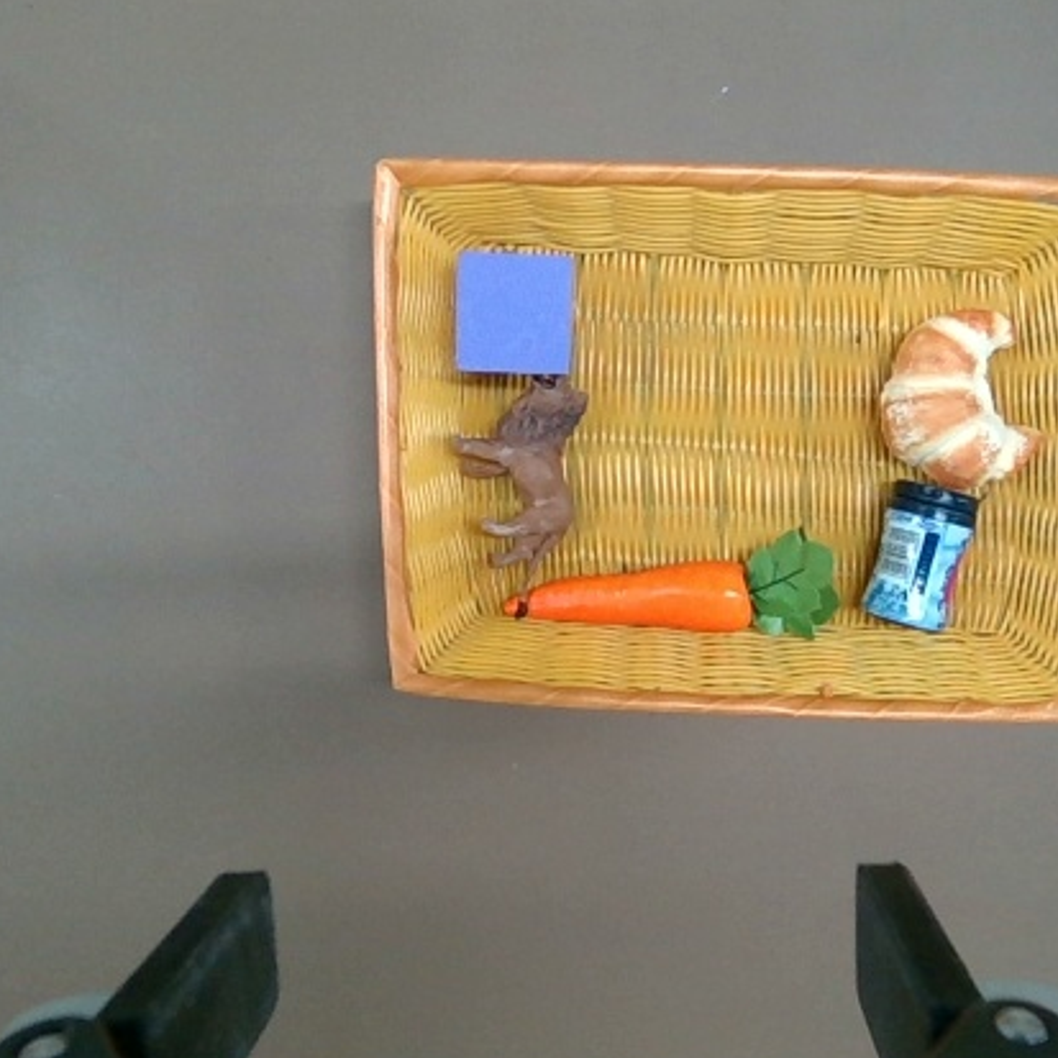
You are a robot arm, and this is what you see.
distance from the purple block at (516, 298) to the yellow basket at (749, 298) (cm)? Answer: 14.3 cm.
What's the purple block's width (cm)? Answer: 5.9 cm.
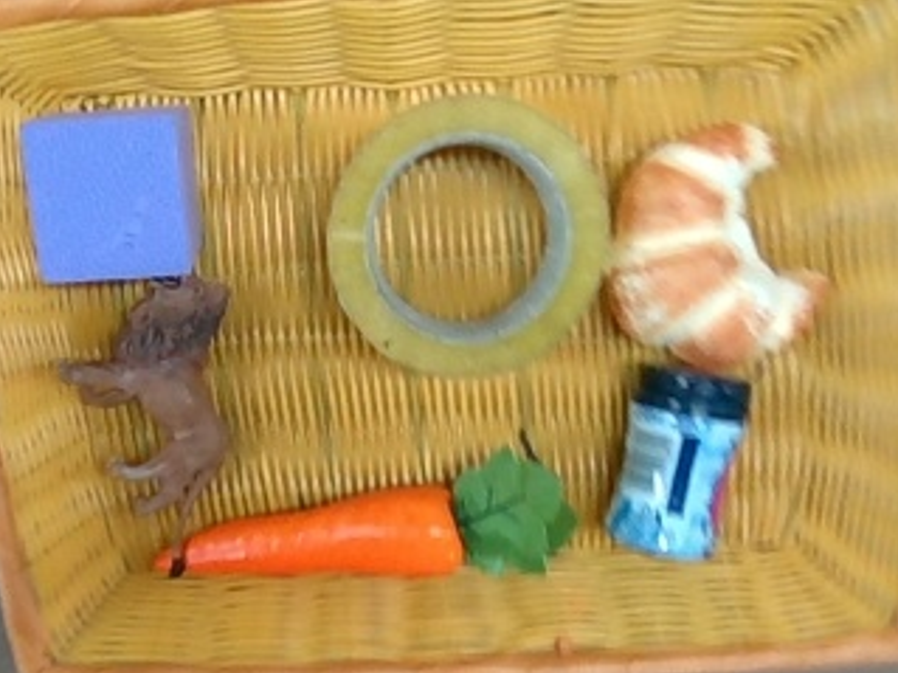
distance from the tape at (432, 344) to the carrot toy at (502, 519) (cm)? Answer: 8.6 cm.
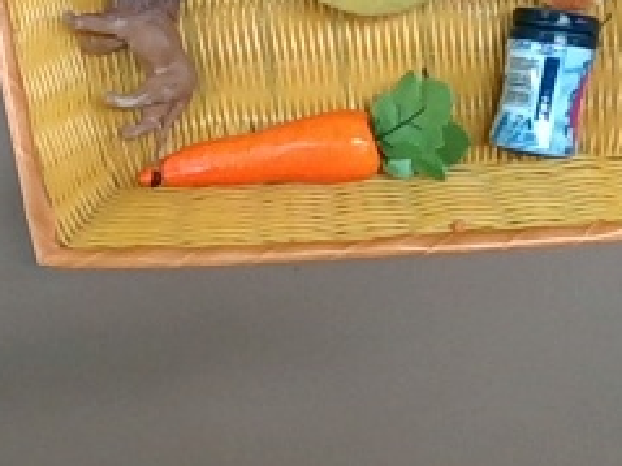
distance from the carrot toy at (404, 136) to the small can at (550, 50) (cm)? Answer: 9.1 cm.
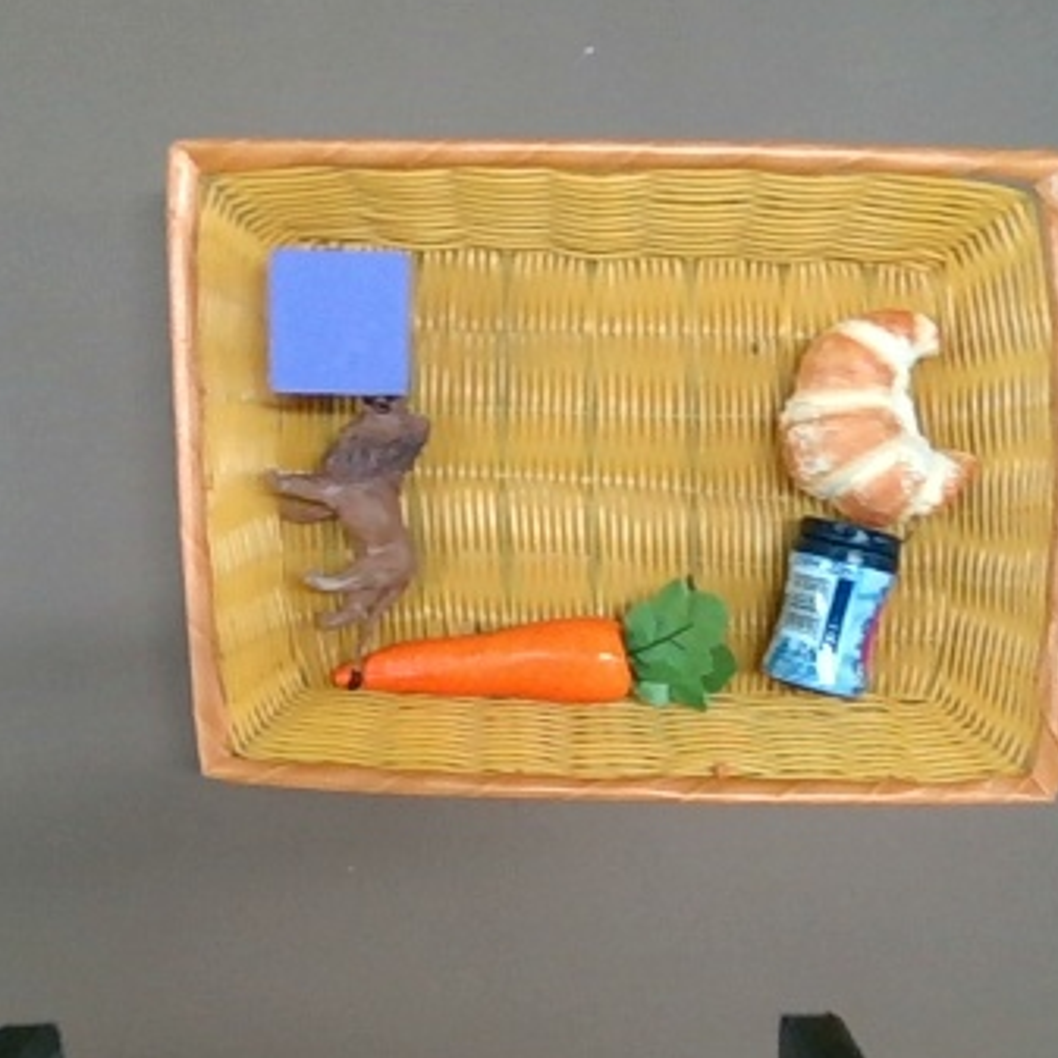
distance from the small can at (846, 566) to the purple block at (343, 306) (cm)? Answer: 25.2 cm.
